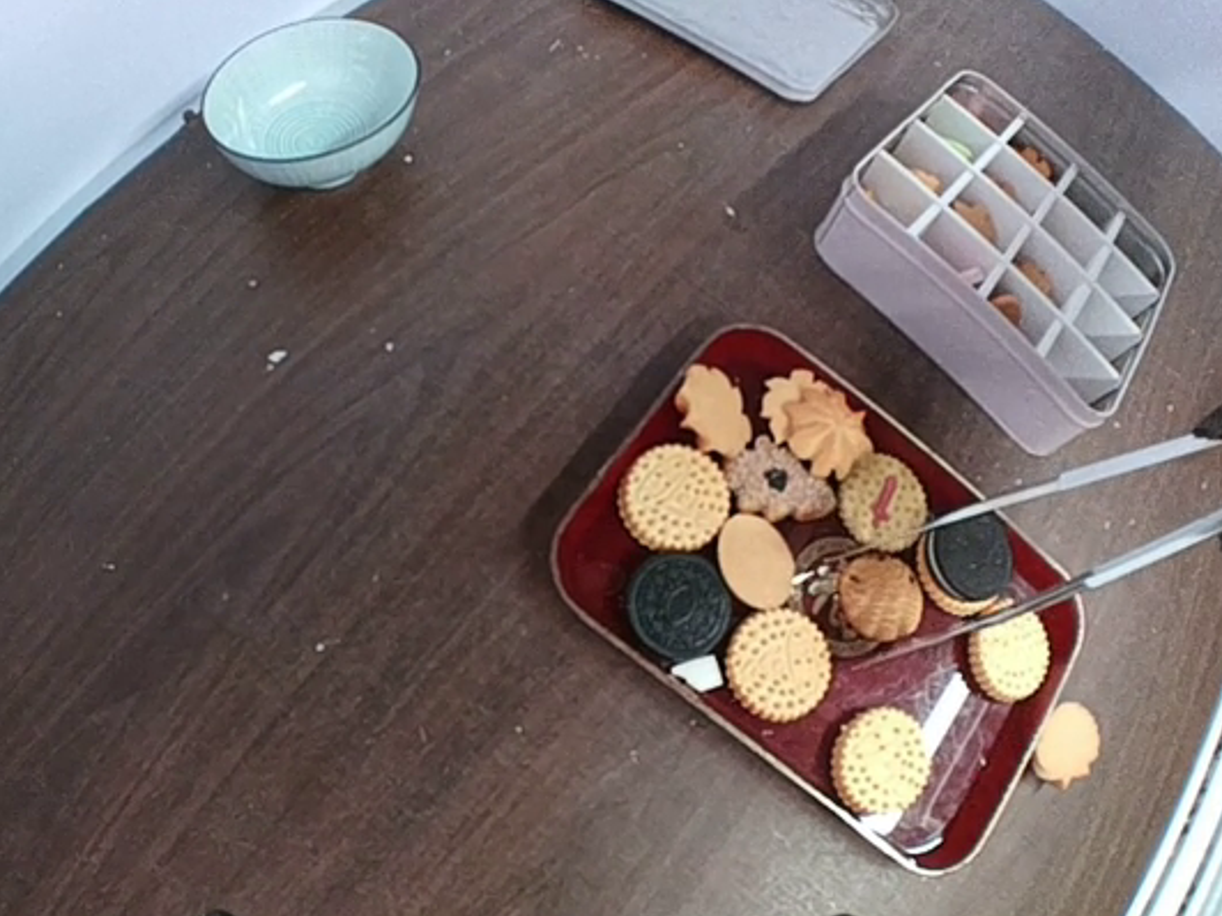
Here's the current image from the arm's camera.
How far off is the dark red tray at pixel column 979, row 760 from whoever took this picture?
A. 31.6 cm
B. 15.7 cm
A
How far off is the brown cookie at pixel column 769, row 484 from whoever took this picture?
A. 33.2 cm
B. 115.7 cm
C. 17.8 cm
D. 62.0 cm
A
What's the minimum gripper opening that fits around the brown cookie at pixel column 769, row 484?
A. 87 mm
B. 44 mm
B
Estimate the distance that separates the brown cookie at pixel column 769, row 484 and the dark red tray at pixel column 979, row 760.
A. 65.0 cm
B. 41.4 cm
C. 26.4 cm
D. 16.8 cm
D
